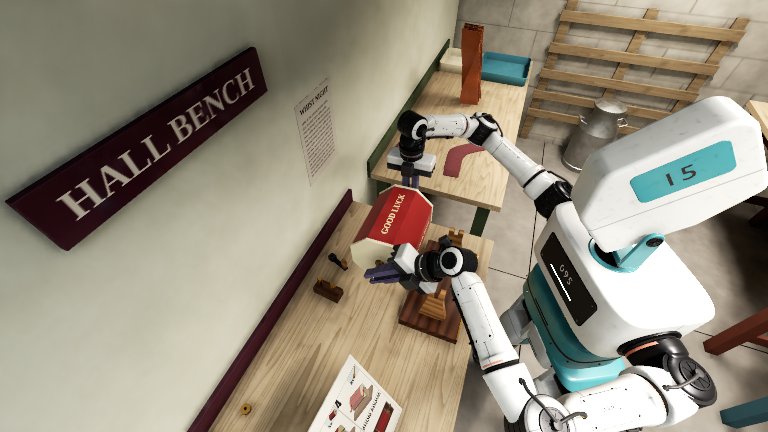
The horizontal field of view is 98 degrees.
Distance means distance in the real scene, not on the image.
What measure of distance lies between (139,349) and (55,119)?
0.46m

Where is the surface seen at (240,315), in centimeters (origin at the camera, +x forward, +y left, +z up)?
(96.8, 41.5, -28.7)

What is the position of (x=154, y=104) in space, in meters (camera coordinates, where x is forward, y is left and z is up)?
(0.559, 0.383, 0.186)

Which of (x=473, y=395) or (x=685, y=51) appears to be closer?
(x=473, y=395)

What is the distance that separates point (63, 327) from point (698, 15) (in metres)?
3.37

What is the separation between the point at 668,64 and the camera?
238.0cm

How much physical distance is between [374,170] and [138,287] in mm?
1178

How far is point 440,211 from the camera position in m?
2.57

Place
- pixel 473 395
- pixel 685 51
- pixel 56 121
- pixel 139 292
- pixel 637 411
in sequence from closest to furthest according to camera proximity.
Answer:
1. pixel 56 121
2. pixel 637 411
3. pixel 139 292
4. pixel 473 395
5. pixel 685 51

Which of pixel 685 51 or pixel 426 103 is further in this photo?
pixel 685 51

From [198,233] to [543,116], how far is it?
3.02 metres

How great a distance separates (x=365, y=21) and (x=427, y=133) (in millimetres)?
612

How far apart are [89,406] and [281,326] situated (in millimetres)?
566

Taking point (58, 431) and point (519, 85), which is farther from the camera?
point (519, 85)

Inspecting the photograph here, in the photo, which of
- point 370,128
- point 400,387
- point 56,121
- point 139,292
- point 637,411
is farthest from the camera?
point 370,128

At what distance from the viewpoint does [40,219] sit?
442 mm

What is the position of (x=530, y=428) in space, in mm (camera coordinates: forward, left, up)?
(501, -219, -318)

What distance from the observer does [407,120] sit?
82.5cm

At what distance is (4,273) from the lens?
0.43 m

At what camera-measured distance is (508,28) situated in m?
2.62

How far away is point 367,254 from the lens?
0.88 metres

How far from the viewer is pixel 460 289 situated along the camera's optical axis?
64.3 centimetres

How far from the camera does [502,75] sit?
2220 millimetres
